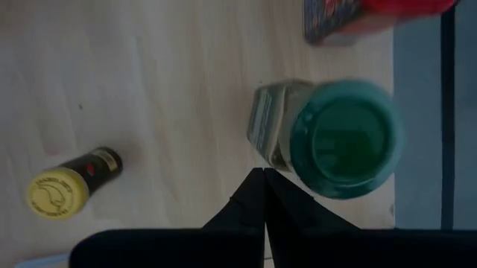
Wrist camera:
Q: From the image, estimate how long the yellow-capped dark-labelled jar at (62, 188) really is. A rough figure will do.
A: about 11 centimeters
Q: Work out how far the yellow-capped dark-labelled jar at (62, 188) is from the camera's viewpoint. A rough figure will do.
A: about 22 centimeters
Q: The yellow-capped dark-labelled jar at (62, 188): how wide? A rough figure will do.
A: about 5 centimeters
